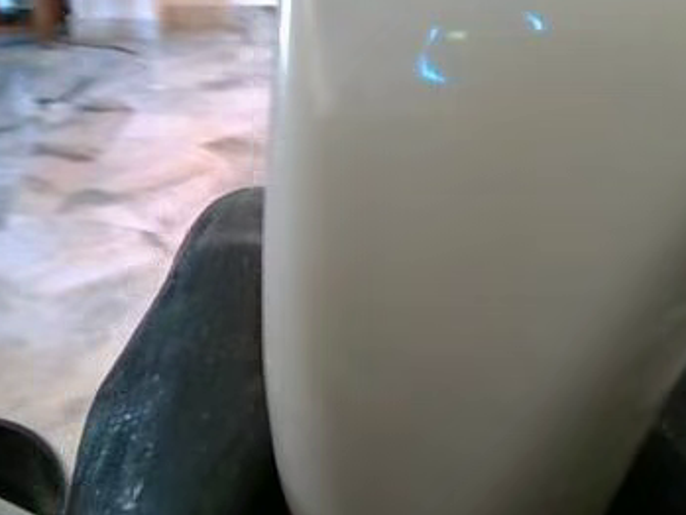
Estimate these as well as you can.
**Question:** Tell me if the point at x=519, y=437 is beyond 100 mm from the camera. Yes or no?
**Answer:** No.

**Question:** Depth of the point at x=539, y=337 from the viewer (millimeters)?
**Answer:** 64 mm.

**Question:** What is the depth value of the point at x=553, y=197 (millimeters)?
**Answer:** 57 mm.

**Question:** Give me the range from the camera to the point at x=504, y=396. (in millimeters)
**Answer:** 67 mm.

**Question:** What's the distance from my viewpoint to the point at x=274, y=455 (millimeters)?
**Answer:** 70 mm.

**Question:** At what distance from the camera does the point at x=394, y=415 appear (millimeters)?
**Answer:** 66 mm.

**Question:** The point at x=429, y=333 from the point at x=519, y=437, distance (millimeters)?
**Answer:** 12 mm.

